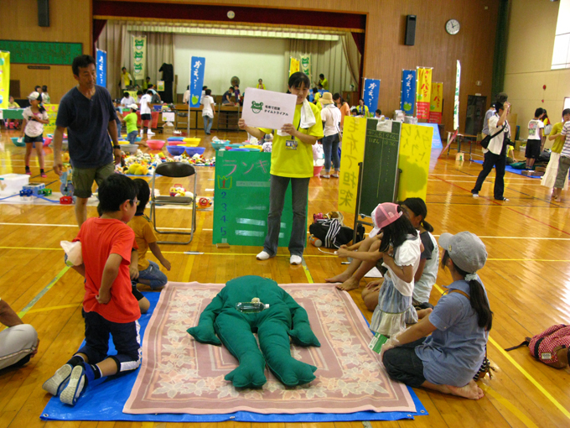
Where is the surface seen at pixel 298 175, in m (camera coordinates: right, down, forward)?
(0.13, -0.36, 4.56)

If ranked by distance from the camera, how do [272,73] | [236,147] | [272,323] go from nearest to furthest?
[272,323] < [236,147] < [272,73]

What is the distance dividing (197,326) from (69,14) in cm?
1700

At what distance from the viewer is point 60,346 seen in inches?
122

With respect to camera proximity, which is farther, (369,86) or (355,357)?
(369,86)

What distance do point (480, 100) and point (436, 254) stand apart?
18094 mm

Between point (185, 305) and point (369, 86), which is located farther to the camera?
point (369, 86)

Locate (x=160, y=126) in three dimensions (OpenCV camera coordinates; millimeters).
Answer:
(-4829, -3398, 18609)

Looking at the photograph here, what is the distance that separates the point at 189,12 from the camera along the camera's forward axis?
53.7 feet

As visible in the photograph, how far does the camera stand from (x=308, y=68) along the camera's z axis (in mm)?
18969

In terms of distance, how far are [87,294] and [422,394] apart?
2007 millimetres

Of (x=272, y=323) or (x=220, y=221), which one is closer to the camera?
(x=272, y=323)

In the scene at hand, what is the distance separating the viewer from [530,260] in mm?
5328

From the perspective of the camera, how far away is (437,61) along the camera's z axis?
18484mm

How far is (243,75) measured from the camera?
22812 millimetres

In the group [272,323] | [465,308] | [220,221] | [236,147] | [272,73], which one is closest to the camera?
[465,308]

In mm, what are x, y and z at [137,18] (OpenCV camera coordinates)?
(-4902, -6494, 15984)

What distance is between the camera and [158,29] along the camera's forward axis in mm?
21953

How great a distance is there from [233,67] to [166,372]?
21.4 meters

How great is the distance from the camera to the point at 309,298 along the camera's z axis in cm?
397

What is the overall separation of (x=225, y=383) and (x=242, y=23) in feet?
52.0

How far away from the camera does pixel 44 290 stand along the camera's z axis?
3.89 meters

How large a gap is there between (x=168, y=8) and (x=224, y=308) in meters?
15.5
